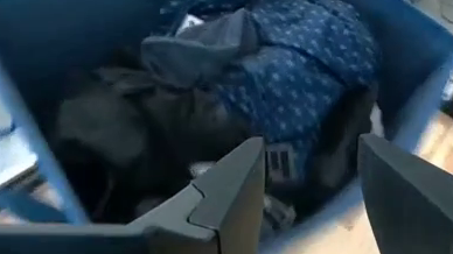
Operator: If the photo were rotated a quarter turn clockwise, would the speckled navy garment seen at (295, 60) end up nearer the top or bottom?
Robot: Bottom
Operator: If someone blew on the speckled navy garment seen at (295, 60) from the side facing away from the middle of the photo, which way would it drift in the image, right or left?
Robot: Left
